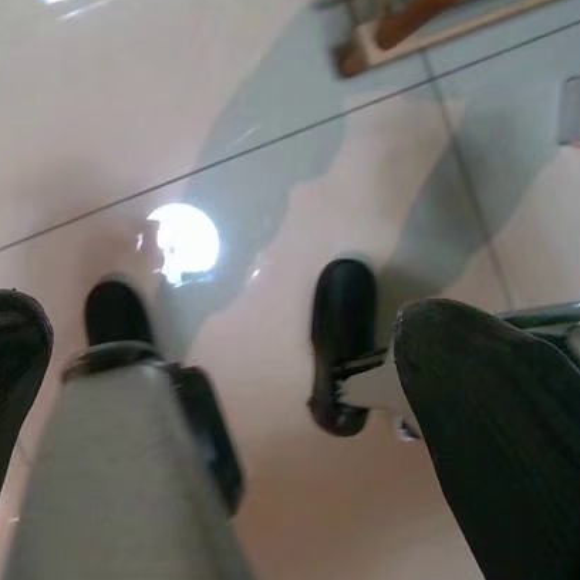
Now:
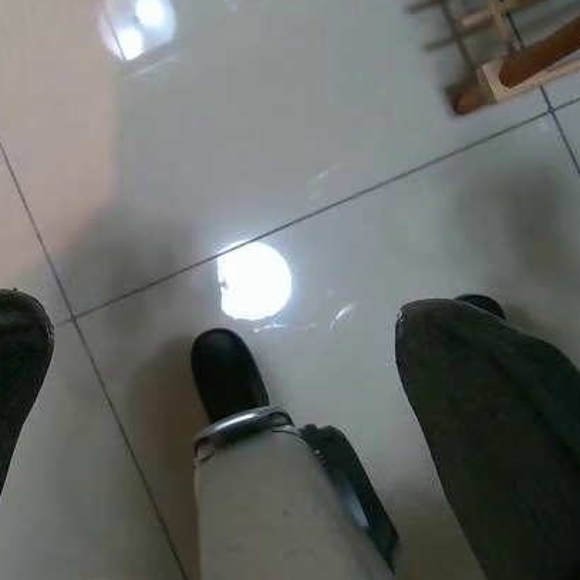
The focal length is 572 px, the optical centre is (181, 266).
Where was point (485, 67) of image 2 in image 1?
[361, 28]
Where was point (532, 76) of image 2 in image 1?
[403, 39]
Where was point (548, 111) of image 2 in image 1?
[428, 79]
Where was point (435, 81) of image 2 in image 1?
[322, 41]
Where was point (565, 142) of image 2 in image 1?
[442, 111]
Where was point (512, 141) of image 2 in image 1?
[393, 106]
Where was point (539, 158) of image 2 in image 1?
[418, 125]
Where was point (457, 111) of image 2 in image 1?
[342, 73]
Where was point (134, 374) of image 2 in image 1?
hidden
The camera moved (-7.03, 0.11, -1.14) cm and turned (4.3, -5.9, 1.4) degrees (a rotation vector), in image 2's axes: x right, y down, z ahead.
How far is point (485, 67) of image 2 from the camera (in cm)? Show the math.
Same point in image 1: (361, 28)
Lens distortion: small
Without the rotation = (361, 28) rotated by (-4.3, 5.9, -1.4) degrees = (416, 64)
Disparity in x = 416 − 485 = -69 px
Pixels from centre = 416 − 181 = 235 px
Depth = (focal length × move right − pixels from centre × move ahead) / disparity = (572 × (-7.03) − 235 × (-1.14)) / (-69) = (-4021.16 − (-267.9)) / (-69) = -3753.26 / (-69) = 54.4 cm
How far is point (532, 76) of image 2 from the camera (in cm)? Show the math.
Same point in image 1: (403, 39)
Lens distortion: small
Without the rotation = (403, 39) rotated by (-4.3, 5.9, -1.4) degrees = (461, 72)
Disparity in x = 461 − 532 = -71 px
Pixels from centre = 461 − 181 = 280 px
Depth = (focal length × move right − pixels from centre × move ahead) / disparity = (572 × (-7.03) − 280 × (-1.14)) / (-71) = (-4021.16 − (-319.2)) / (-71) = -3701.96 / (-71) = 52.1 cm
